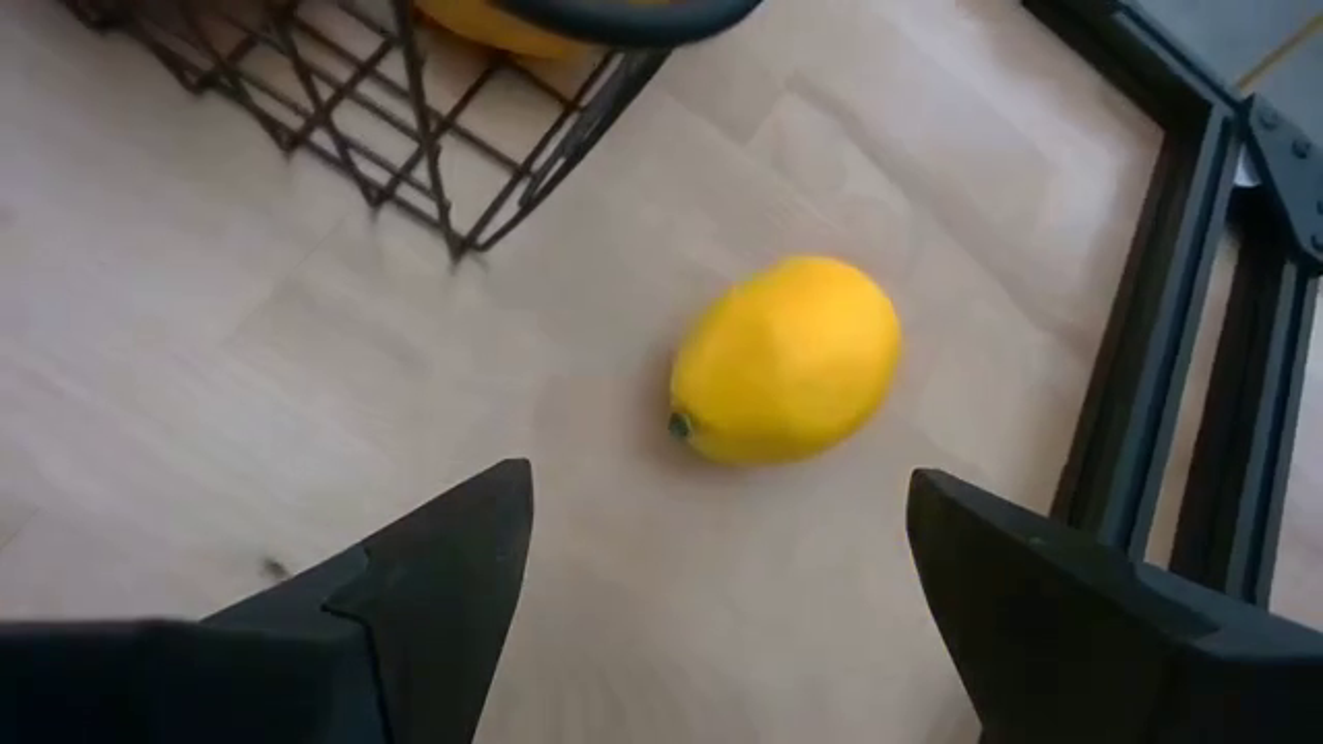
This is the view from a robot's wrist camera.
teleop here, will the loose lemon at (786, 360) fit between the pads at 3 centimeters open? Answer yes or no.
no
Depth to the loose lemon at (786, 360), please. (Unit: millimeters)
Somewhere near 154 millimeters.
